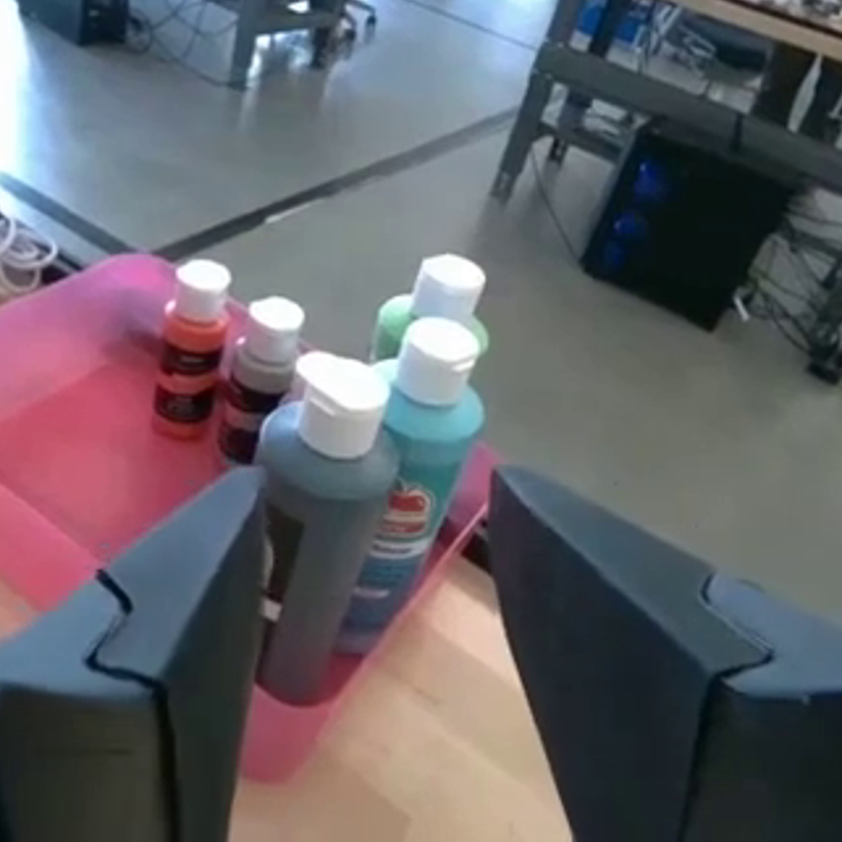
<question>If the gripper stays where it is, which is closer to its fingertips, the white cap at 347,392 or the pink tray at 38,465?
[A] the pink tray
[B] the white cap</question>
<answer>B</answer>
<question>which way sideways does the bottle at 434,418 need to go in the picture to line up with the gripper?
[A] right
[B] left</question>
<answer>B</answer>
<question>If we drive the gripper forward 79 millimeters, do the fingertips stop short of the point where they'd be even with the bottle?
[A] Yes
[B] No</question>
<answer>A</answer>
